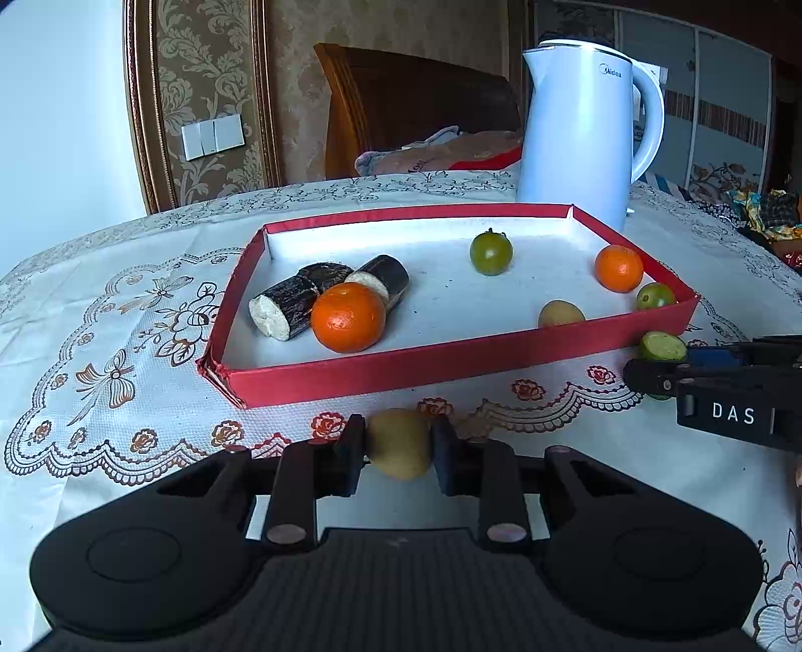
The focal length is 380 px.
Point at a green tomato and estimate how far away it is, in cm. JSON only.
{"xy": [491, 250], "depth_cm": 27.7}
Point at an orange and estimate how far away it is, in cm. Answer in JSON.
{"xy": [349, 315], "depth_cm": 20.4}
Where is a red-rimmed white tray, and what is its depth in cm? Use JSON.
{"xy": [460, 322], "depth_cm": 24.4}
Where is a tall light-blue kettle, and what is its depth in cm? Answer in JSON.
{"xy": [577, 159], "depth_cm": 35.9}
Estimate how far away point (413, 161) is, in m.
1.045
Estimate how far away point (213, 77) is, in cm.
69.5
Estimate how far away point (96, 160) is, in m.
0.574
